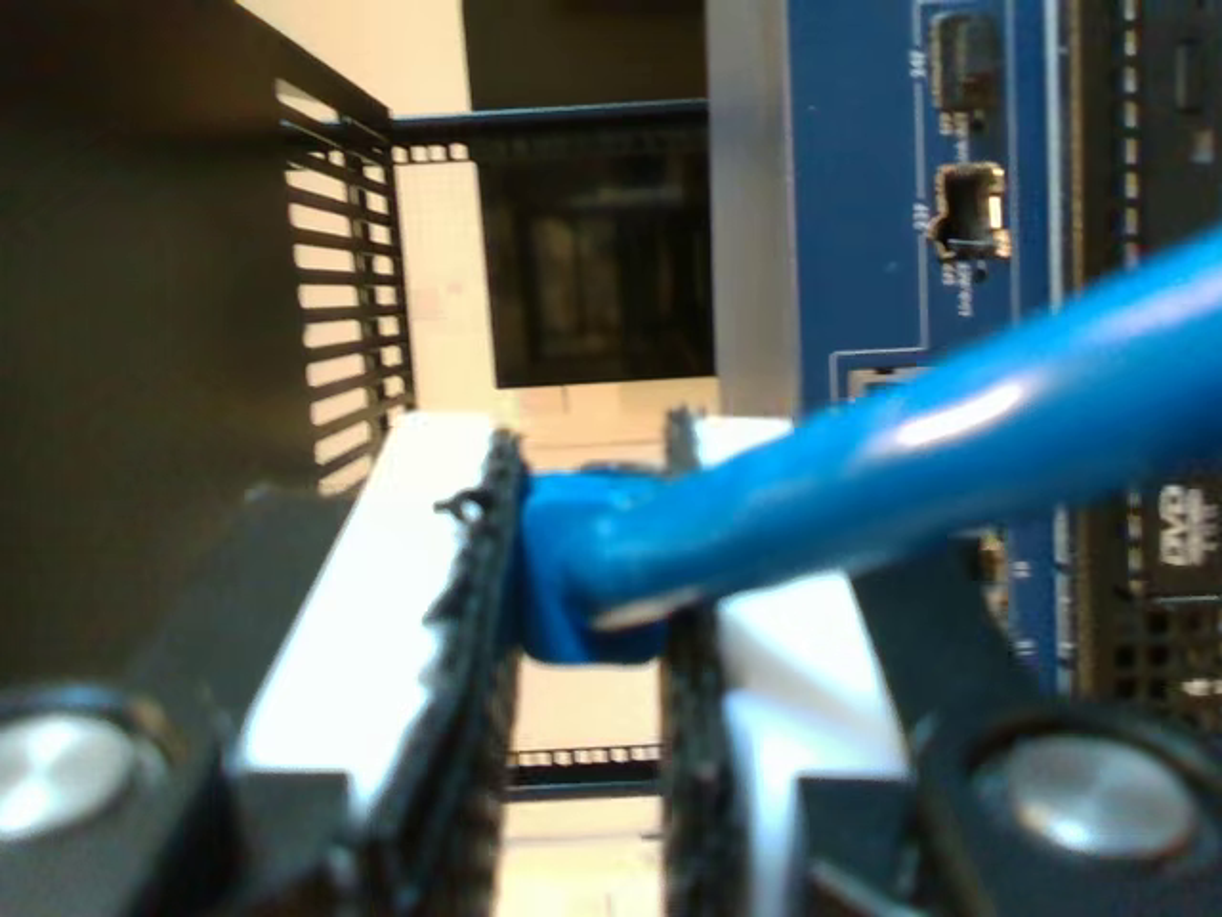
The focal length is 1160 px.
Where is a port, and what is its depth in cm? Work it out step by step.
Pixel: (969, 230)
Edge pixels: (964, 165), (970, 258)
Apparent span = √((970 - 964)² + (258 - 165)²) = 93 px
Actual span ≈ 1.5 cm
Depth = focal length × actual span / apparent span = 1160 × 1.5 / 93 = 18.7 cm
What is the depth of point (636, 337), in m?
2.40
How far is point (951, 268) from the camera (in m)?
0.20
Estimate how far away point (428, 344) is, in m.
2.40
